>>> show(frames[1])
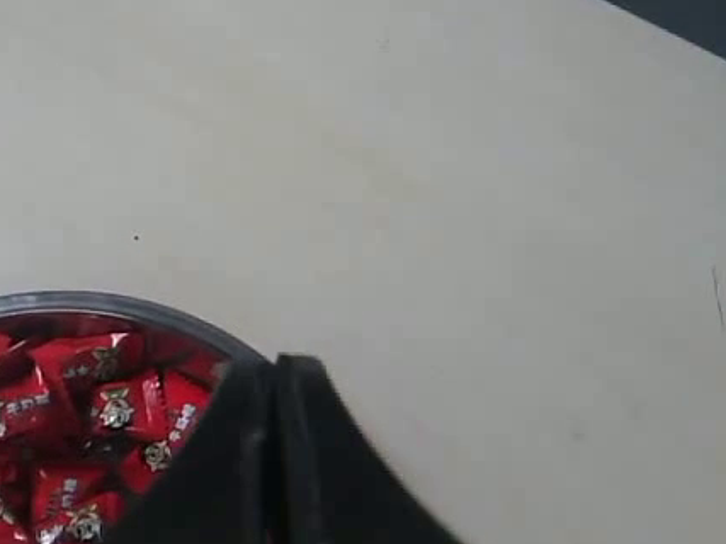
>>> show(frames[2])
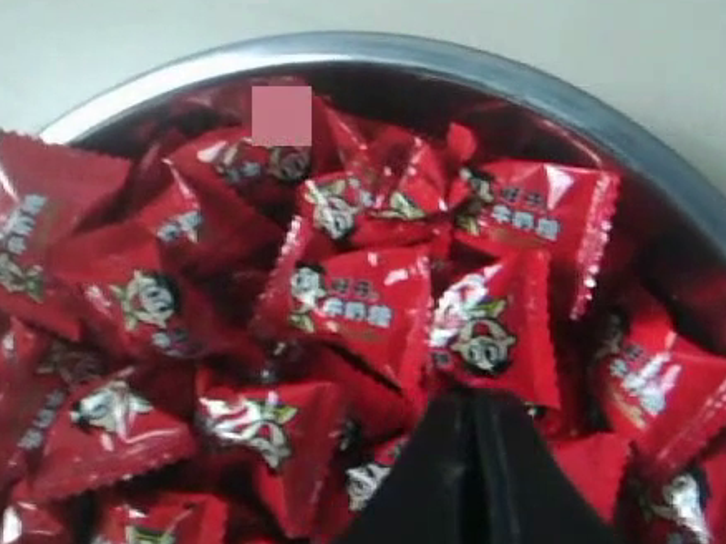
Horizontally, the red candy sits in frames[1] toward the left.
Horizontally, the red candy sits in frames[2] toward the right.
